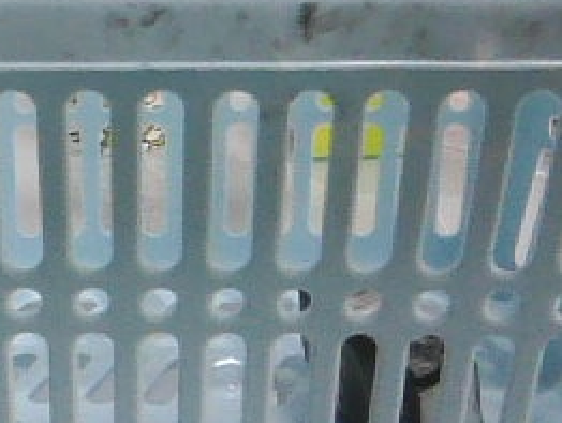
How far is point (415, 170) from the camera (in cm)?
27.5
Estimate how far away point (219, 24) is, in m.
0.240
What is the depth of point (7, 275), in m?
0.294
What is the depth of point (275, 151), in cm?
27.4
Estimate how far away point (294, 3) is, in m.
0.238
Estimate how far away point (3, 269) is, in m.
0.293
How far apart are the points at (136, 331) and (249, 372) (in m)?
0.036
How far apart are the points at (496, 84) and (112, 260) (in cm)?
11.0
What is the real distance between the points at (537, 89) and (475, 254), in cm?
4.8
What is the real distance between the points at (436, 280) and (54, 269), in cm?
10.5
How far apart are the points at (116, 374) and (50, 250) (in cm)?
4.5
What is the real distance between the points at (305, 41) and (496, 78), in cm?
5.8
